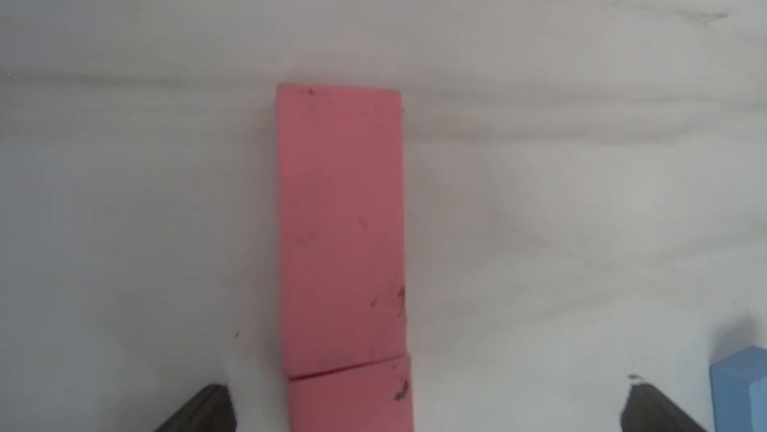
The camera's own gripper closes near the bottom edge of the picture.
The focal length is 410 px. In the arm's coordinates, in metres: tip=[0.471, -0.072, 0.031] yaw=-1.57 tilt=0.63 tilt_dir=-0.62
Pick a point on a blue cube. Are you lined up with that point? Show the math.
Blue cube: pixel (755, 407)
Going straight down, the gripper lands at: (421, 398)
Offset right in the picture ≈ 0.130 m
Offset up in the picture ≈ -0.027 m
Picture right, in the arm's axes = (cos(yaw), sin(yaw)) = (cos(-1.57), sin(-1.57)) = (0.001, -1.000)
Picture up, in the arm's axes = (-sin(yaw), cos(yaw)) = (1.000, 0.001)
Move = offset right × picture right + offset up × picture up = 0.130 × (0.001, -1.000) + (-0.027) × (1.000, 0.001) = (-0.027, -0.130) m
New position = tip + move = (0.471, -0.072) + (-0.027, -0.130) = (0.444, -0.202) m
Distance to move = √((-0.027)² + (-0.130)²) = 0.133 m
Lined up (within 0.02 m)? 0.133 ≥ 0.02, so no
